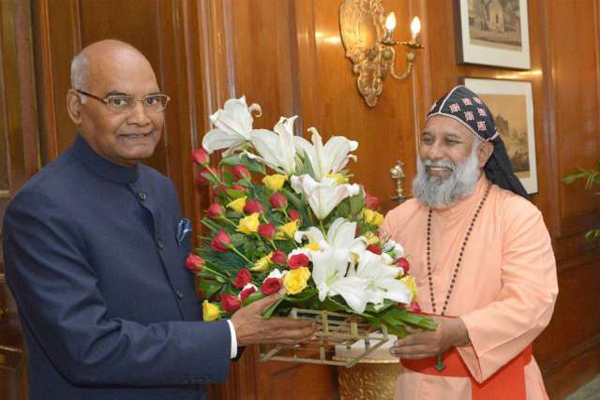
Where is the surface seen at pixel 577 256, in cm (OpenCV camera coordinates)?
(235, 48, 638)

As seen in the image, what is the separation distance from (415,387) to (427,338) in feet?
1.64

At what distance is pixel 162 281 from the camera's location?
84.4 inches

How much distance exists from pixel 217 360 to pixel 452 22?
11.9 feet

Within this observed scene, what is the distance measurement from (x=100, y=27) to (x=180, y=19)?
1.95ft

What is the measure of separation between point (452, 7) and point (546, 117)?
5.10ft

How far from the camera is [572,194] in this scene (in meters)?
6.38

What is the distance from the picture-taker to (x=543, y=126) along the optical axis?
6.04 m

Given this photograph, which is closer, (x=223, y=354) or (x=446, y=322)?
(x=223, y=354)

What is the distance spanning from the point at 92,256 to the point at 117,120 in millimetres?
375

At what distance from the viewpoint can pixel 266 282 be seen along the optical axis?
190 centimetres

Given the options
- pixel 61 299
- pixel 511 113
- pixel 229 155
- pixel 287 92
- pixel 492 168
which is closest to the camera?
pixel 61 299

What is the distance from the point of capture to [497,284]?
2.80 metres

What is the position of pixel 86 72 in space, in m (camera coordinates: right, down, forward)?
(-0.58, -0.35, 2.05)

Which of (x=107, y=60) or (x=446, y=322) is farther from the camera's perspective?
(x=446, y=322)

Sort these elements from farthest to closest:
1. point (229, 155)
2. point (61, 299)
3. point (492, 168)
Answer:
point (492, 168)
point (229, 155)
point (61, 299)

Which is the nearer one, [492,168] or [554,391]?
[492,168]

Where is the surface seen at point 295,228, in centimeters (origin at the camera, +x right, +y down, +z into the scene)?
(-1, 7, 198)

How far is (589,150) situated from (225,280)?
555 cm

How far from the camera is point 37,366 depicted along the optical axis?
2088mm

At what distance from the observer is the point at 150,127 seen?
2.11 metres

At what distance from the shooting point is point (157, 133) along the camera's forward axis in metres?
2.16

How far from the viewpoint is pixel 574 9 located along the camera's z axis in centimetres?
659
